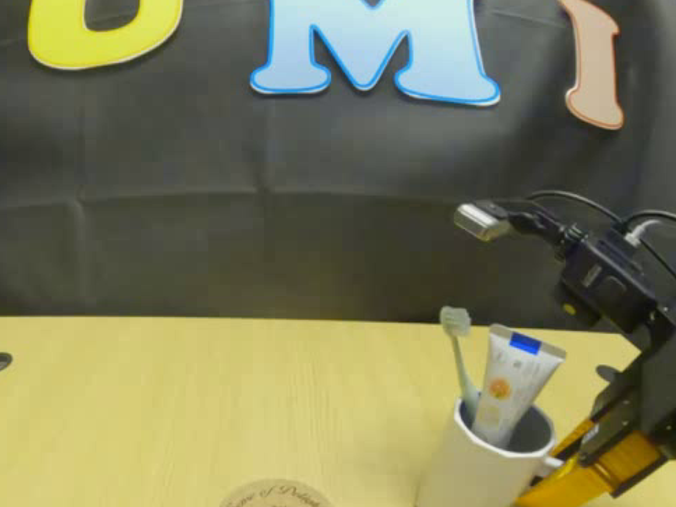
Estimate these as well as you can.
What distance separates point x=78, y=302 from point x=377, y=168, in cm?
58.6 cm
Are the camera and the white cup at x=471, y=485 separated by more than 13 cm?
yes
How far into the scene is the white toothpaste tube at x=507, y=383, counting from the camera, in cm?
27.7 cm
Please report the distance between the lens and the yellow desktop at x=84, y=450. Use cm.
33.5 cm
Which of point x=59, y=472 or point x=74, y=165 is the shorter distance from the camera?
point x=59, y=472
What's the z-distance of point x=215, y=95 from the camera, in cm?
69.2 cm
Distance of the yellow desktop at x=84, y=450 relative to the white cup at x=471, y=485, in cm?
35.3 cm
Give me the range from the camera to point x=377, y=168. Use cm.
74.6 cm
